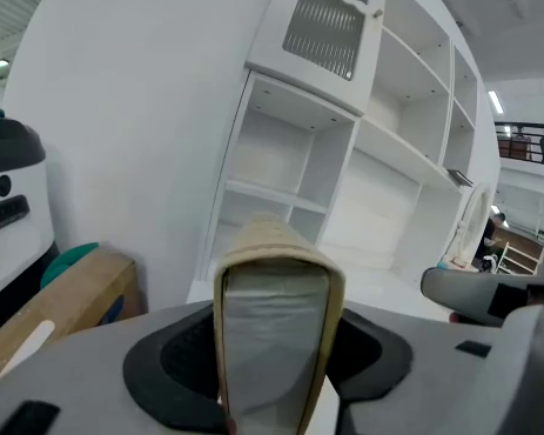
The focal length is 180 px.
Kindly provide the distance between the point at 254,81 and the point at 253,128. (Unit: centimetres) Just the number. 23.9
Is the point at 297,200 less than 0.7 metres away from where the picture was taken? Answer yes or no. yes
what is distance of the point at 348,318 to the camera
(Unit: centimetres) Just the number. 7.6
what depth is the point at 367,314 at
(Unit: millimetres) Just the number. 78
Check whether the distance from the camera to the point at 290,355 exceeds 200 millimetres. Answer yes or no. no
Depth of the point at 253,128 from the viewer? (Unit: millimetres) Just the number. 551
